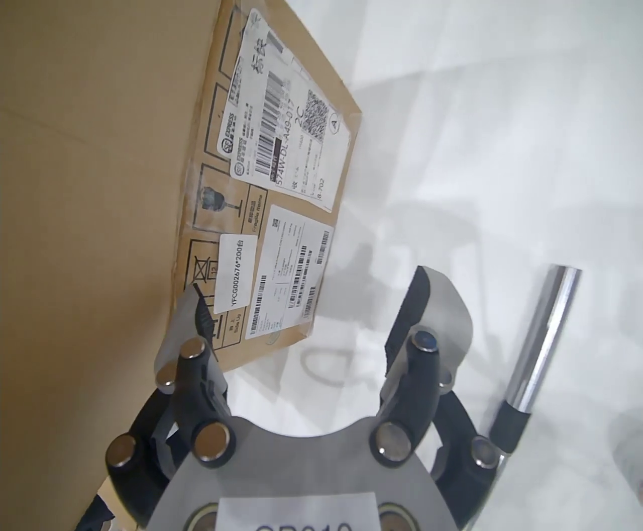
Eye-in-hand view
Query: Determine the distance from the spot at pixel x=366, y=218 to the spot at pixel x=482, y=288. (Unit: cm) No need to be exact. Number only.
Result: 11
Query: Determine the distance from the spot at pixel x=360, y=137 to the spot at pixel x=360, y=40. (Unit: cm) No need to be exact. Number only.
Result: 10
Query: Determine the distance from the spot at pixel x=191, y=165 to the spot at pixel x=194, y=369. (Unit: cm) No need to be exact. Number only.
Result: 9
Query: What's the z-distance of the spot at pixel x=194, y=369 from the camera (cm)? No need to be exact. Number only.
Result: 8
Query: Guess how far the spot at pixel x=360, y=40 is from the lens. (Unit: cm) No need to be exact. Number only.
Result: 23
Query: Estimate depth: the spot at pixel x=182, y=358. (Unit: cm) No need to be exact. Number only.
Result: 8
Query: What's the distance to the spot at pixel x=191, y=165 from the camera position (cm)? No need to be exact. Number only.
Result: 12
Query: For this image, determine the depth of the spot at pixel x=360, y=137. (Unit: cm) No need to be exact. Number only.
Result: 23
